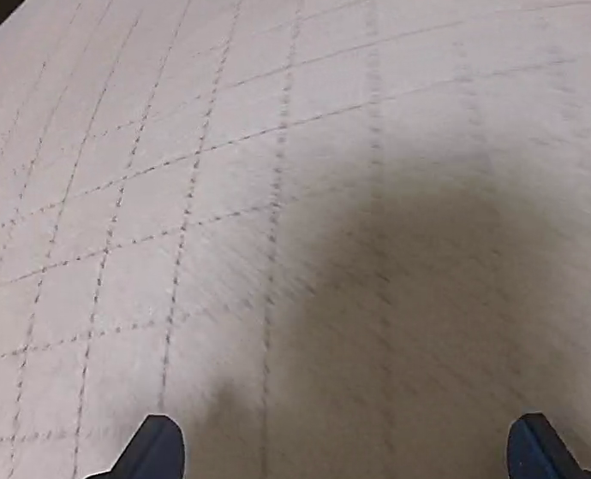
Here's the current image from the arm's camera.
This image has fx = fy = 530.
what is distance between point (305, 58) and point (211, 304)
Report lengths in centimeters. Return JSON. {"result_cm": 10.5}
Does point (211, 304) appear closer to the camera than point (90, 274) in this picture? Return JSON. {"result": true}
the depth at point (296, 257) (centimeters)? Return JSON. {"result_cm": 15.6}
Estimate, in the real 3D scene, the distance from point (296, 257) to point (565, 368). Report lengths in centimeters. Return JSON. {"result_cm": 8.2}
